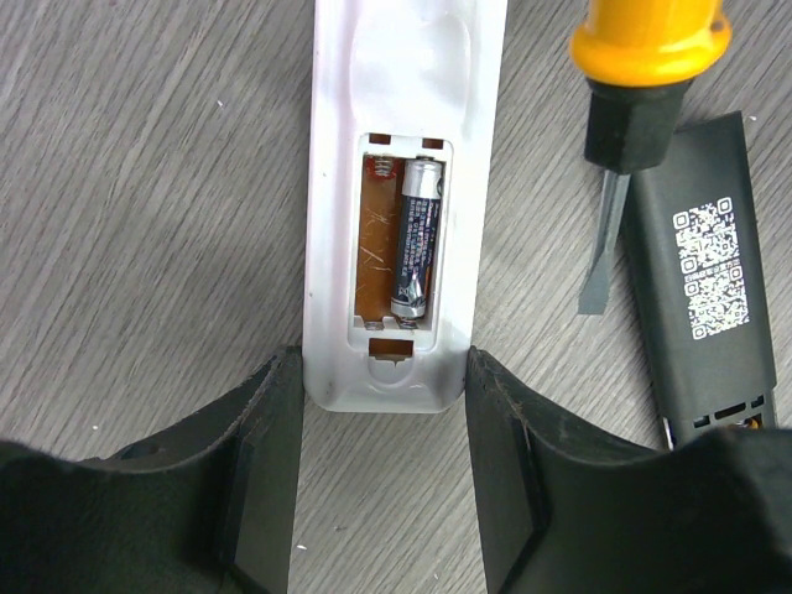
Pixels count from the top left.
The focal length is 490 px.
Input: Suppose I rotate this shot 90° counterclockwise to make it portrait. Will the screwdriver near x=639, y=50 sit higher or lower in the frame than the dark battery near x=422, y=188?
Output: higher
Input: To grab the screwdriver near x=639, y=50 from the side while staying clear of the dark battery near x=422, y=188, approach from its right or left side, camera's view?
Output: right
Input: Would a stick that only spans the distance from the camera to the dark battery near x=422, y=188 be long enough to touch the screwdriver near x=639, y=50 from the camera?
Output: yes
